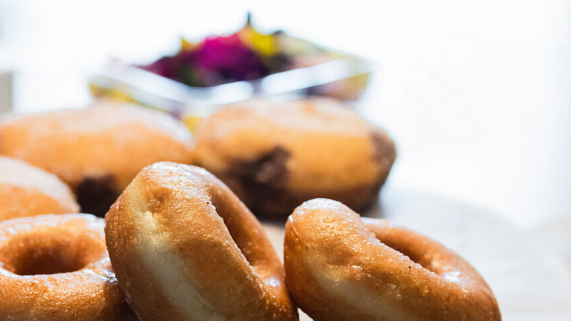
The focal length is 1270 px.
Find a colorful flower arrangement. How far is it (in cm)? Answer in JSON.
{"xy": [232, 58], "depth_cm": 76.3}
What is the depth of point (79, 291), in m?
0.461
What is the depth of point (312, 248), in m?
0.450
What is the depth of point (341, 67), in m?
0.799
